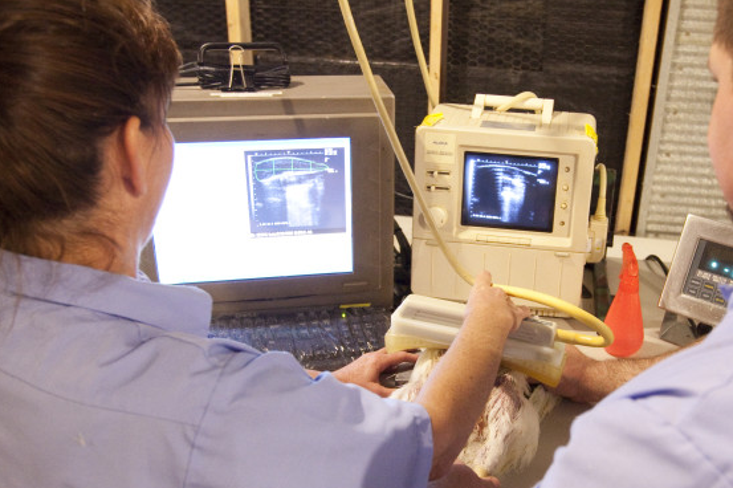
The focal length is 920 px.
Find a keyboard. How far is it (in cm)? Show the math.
Location: (310, 333)
Edges: (208, 330), (385, 336)
Span in pixels = sqrt((385 - 208)**2 + (336 - 330)**2) = 177 px
Physical span ~ 29.6 cm
Depth = focal length * physical span / span in pixels = 920 * 29.6 / 177 = 153.9 cm
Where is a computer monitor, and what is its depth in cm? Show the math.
Location: (279, 196)
Edges: (151, 240), (390, 158)
Span in pixels = sqrt((390 - 151)**2 + (240 - 158)**2) = 253 px
Physical span ~ 41.4 cm
Depth = focal length * physical span / span in pixels = 920 * 41.4 / 253 = 150.5 cm
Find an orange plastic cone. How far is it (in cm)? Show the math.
Location: (626, 308)
Edges: (623, 356), (628, 242)
Span in pixels = sqrt((628 - 623)**2 + (356 - 242)**2) = 114 px
Physical span ~ 19.1 cm
Depth = focal length * physical span / span in pixels = 920 * 19.1 / 114 = 154.1 cm
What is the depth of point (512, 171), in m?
1.497
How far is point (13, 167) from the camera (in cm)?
81.0
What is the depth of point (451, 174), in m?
1.497
